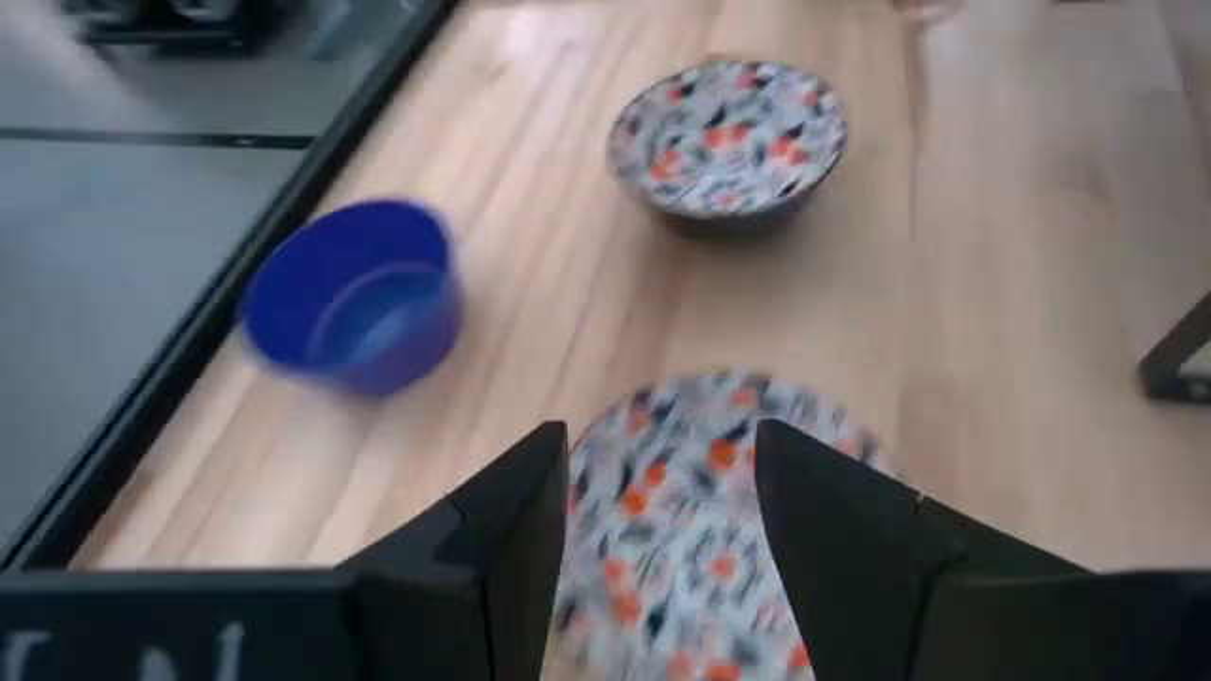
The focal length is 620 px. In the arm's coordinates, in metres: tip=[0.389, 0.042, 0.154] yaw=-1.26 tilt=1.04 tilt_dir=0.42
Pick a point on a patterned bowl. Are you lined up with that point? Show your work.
Patterned bowl: at (729, 142)
Spot straight below the gripper: (714, 647)
Gap right in the picture: about 0.039 m
Gap up in the picture: about 0.267 m
Picture right, in the arm's axes = (cos(yaw), sin(yaw)) = (cos(-1.26), sin(-1.26)) = (0.306, -0.952)
Picture up, in the arm's axes = (-sin(yaw), cos(yaw)) = (0.952, 0.306)
Move = gap right * picture right + gap up * picture up = 0.039 * (0.306, -0.952) + 0.267 * (0.952, 0.306) = (0.266, 0.045) m
New position = tip + move = (0.389, 0.042) + (0.266, 0.045) = (0.655, 0.087) m
Length of the move = sqrt(0.266^2 + 0.045^2) = 0.270 m
Lined up (within 0.02 m)? 0.270 >= 0.02, so no
